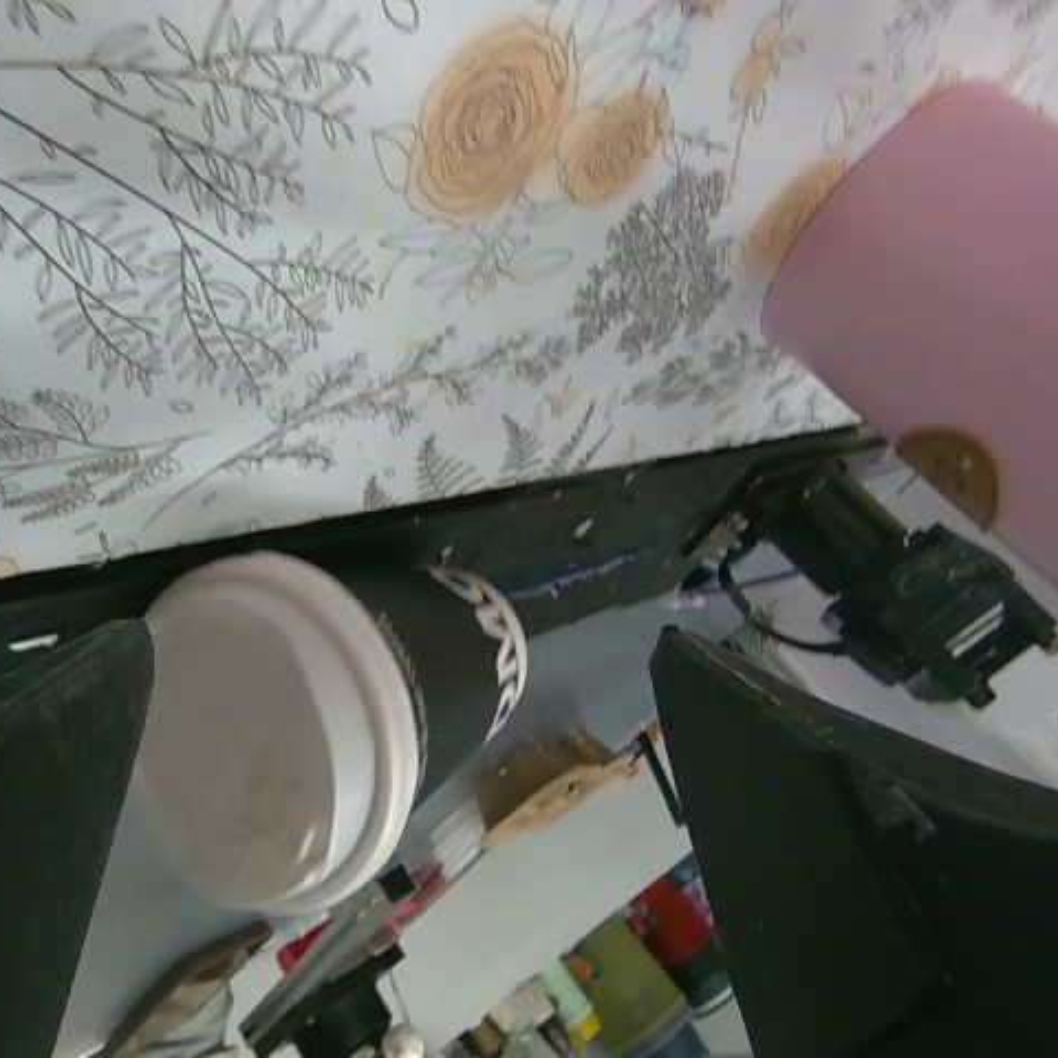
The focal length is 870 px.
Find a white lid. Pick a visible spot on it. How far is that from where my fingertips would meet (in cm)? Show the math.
Where the fingertips would meet: pixel (402, 641), depth ≈ 14.9 cm
White lid: pixel (278, 750), depth ≈ 19.4 cm
Forward = object depth - fingertip depth = 19.4 - 14.9 = 4.5 cm
Right of the fingertips ≈ -2.8 cm
Down from the fingertips ≈ 3.0 cm
Total distance = sqrt(forward^2 + right^2 + down^2) = sqrt(4.5^2 + (-2.8)^2 + 3.0^2) = 6.1 cm
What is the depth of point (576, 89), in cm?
17.6
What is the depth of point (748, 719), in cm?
10.9
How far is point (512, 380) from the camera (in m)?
0.249
